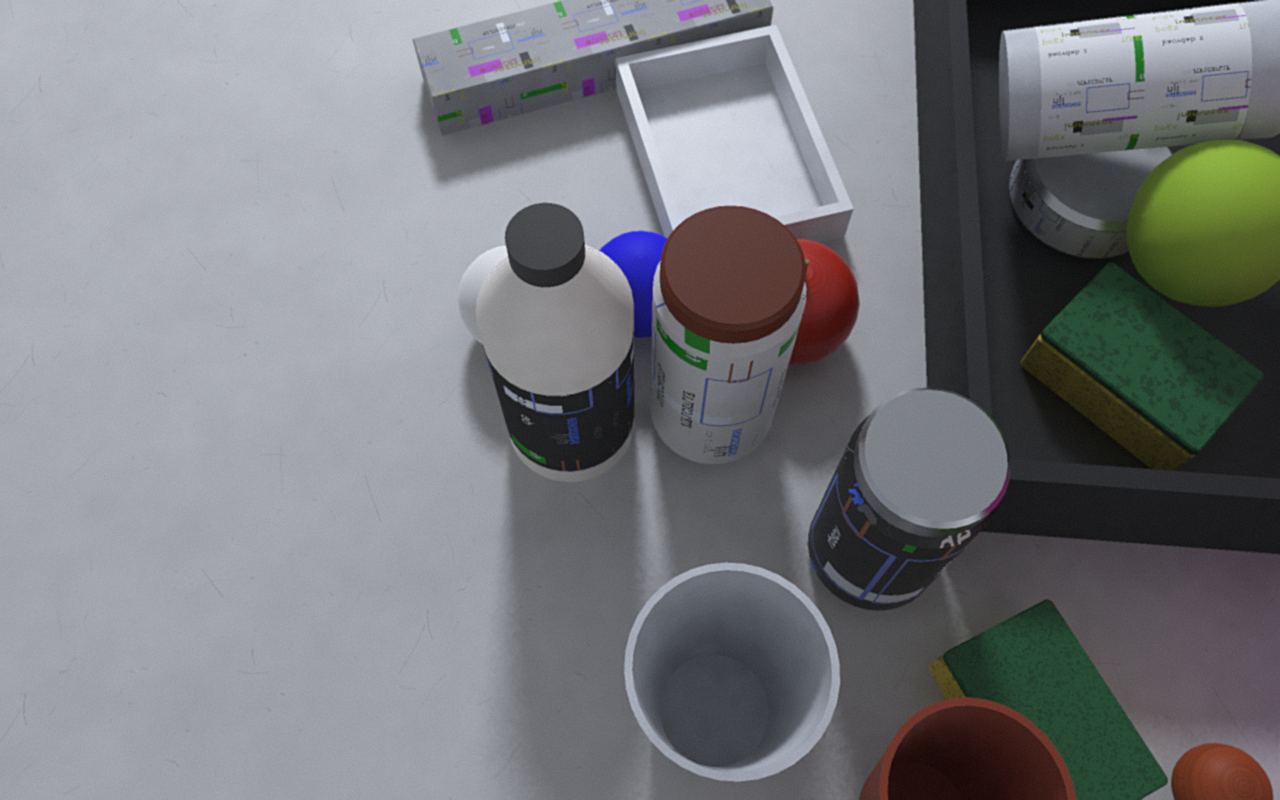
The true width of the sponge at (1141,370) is 9.3 centimetres.
